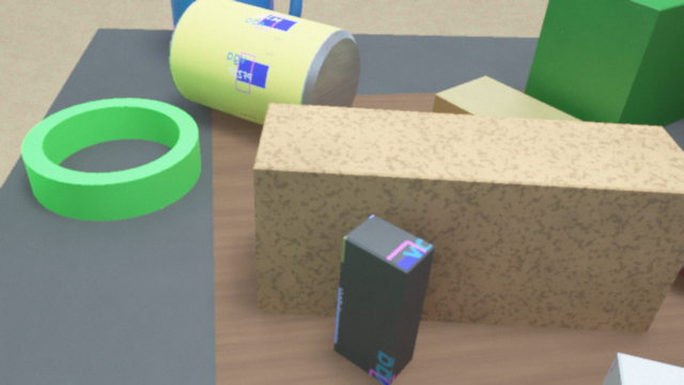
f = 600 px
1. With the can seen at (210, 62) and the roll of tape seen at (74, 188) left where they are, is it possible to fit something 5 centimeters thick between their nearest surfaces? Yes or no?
No
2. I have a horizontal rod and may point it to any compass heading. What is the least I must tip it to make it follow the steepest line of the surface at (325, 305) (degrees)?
90°
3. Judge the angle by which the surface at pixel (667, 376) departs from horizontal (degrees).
0°
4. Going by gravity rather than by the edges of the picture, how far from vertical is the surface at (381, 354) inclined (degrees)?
0°
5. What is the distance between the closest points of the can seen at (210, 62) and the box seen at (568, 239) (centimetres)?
8 centimeters
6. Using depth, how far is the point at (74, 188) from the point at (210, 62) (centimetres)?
12 centimeters
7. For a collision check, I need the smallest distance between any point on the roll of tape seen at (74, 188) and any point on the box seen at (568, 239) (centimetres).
6 centimeters
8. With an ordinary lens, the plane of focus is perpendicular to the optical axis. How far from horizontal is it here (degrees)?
54°
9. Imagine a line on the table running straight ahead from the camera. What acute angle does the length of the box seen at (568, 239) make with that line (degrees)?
88°
